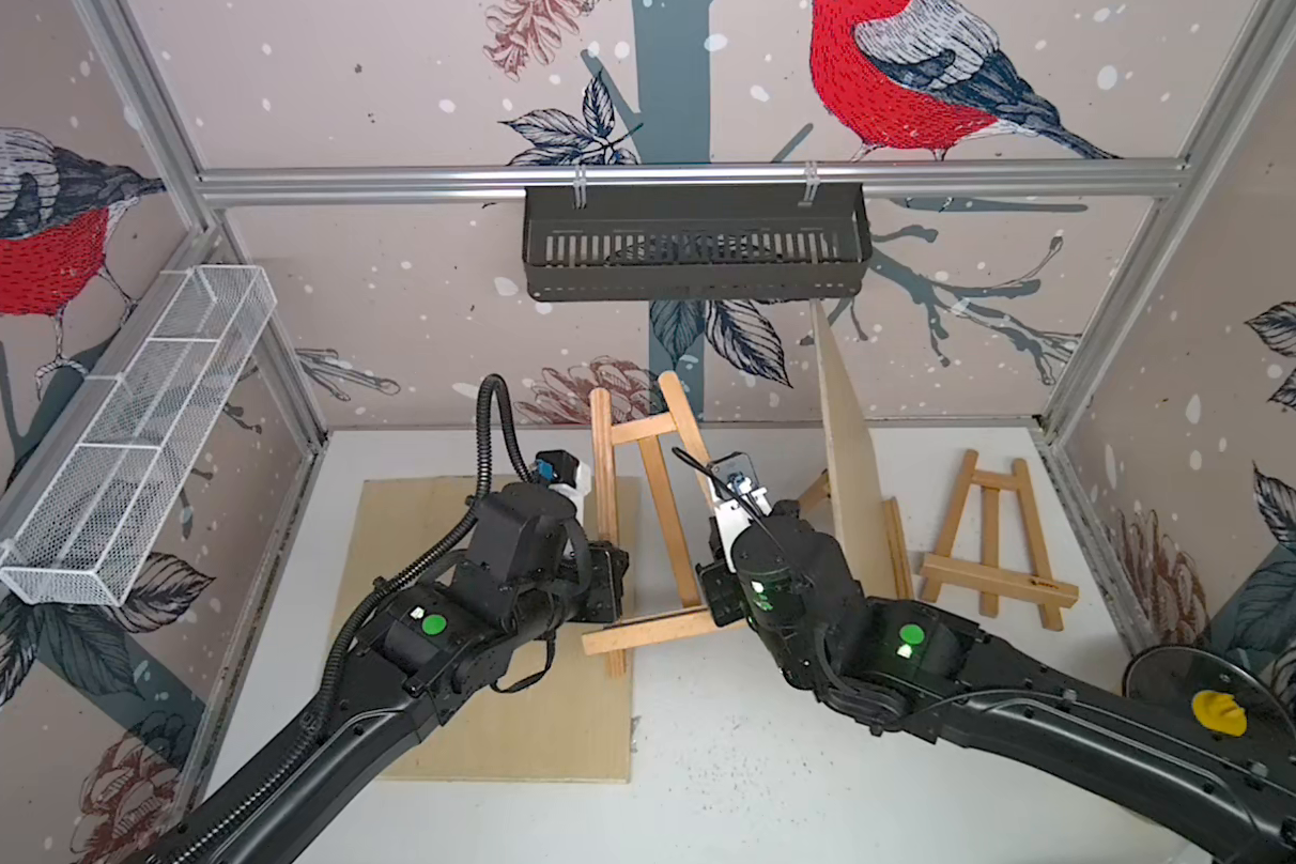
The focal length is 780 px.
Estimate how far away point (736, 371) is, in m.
1.203
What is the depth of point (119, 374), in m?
0.782
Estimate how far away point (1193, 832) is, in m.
0.434
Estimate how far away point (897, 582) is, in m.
0.982
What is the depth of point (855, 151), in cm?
95.1
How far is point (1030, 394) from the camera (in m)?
1.218
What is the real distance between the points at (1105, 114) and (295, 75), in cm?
92.8
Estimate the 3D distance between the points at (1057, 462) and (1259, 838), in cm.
91.2
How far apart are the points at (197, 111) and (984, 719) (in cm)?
102.0
